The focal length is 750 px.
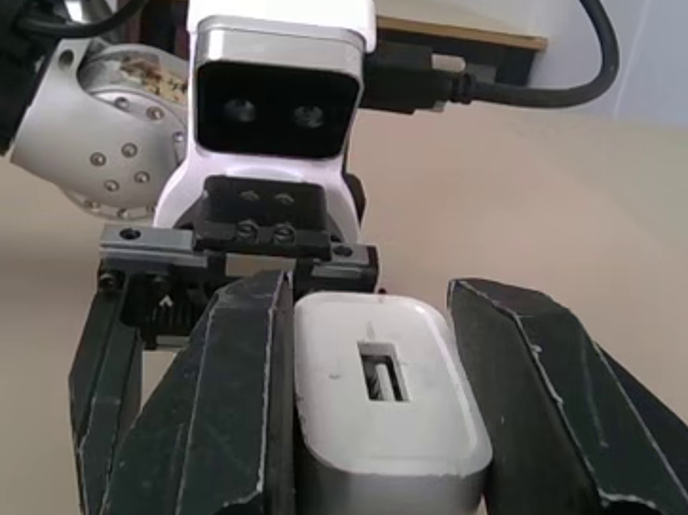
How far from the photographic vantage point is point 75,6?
26.4 centimetres

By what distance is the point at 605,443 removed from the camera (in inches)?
2.59

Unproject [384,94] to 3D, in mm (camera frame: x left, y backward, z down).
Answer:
(-11, -205, -45)

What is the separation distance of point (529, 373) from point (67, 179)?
0.226 m

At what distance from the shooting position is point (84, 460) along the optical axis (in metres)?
0.151

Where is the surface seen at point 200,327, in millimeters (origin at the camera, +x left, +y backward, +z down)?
(15, -80, 7)

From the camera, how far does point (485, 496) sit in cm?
8.5

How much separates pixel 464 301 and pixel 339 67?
0.101 metres

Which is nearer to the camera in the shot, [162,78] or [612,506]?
[612,506]

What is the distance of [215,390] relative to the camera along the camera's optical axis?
0.069 m

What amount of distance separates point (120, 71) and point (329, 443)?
0.707ft

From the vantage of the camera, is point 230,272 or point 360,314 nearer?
point 360,314

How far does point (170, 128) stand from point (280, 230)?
8.4 centimetres

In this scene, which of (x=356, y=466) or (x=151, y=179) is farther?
(x=151, y=179)

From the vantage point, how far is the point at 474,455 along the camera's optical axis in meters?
0.081

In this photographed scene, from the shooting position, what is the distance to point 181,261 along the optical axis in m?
0.199

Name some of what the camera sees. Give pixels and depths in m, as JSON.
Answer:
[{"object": "white charger", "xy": [382, 411], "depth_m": 0.085}]

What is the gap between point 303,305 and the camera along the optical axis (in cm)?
10.4
